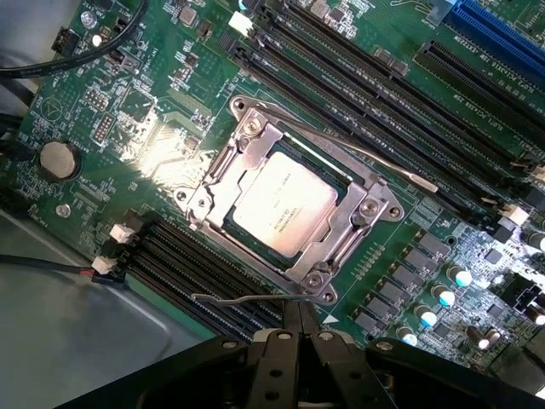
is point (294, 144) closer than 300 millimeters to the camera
yes

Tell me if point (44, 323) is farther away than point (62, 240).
no

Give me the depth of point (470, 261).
about 167 millimeters

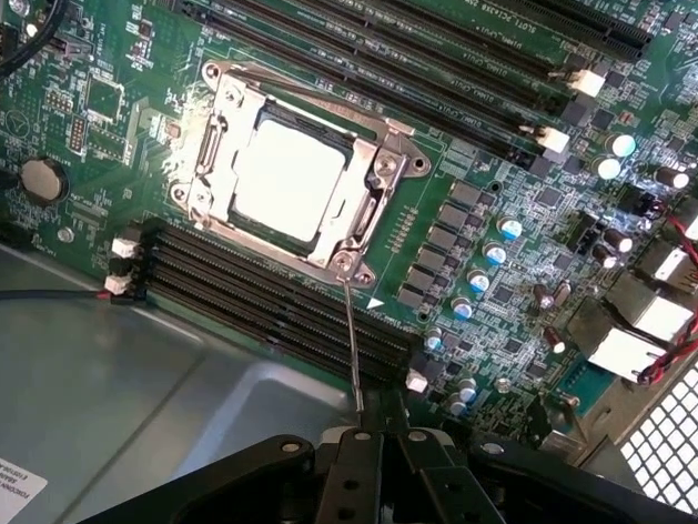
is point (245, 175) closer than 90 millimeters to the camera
no

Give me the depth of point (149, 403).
about 173 millimeters

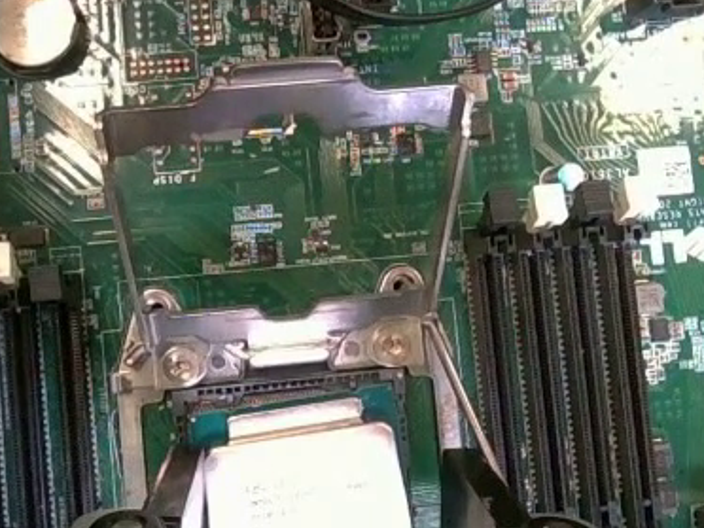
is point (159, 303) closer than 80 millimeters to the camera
no

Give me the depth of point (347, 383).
about 166 millimeters

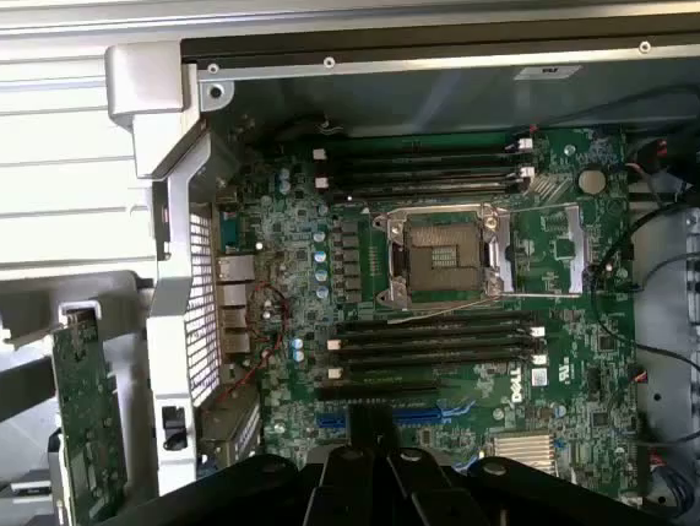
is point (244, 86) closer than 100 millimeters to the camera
no

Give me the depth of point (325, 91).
about 241 millimeters

